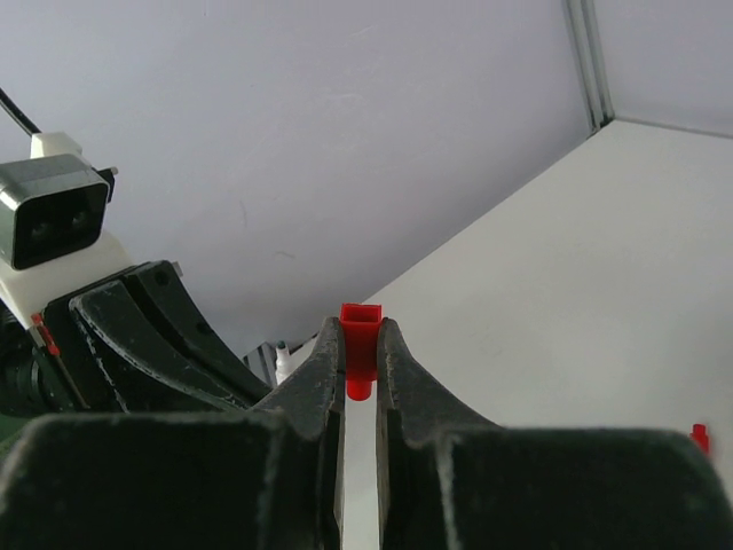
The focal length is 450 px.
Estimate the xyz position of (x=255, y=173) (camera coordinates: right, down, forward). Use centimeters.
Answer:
(-16.8, -14.9, 65.8)

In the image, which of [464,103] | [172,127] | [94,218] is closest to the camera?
[94,218]

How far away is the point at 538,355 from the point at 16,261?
1.561 feet

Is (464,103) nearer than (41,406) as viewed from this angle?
No

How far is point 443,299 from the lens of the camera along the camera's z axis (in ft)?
2.124

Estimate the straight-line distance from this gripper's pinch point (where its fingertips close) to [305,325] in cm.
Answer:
66.5

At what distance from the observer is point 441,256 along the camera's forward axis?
2.374ft

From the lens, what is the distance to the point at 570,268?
0.574 m

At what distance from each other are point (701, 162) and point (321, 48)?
1.774ft

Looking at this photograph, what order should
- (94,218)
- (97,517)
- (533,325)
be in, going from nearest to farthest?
(97,517) < (94,218) < (533,325)

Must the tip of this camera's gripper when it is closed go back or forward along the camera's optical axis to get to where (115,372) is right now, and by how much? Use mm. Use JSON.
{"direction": "forward", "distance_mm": 52}

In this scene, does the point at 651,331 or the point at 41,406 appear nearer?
the point at 41,406

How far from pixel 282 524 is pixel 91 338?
0.633 ft

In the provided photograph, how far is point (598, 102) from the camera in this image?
0.789 meters

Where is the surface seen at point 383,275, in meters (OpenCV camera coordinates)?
(0.023, 0.001, 0.810)

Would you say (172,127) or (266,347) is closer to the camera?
(172,127)

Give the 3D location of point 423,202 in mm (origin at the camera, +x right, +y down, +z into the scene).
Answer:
(91, -125, 774)

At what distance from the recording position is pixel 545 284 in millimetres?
575

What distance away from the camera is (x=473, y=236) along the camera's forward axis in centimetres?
71.9

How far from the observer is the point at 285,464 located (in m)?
0.043

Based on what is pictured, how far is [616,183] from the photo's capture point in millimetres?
647

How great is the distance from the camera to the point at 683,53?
2.001ft

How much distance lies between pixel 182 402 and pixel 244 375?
0.095 ft

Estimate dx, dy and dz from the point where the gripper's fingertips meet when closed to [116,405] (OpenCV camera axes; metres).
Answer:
(-0.115, 0.043, 0.054)

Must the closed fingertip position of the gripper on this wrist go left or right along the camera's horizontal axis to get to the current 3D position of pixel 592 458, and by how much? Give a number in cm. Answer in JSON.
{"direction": "right", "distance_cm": 1.8}

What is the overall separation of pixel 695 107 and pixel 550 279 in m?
0.348

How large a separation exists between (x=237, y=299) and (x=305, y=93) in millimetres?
339
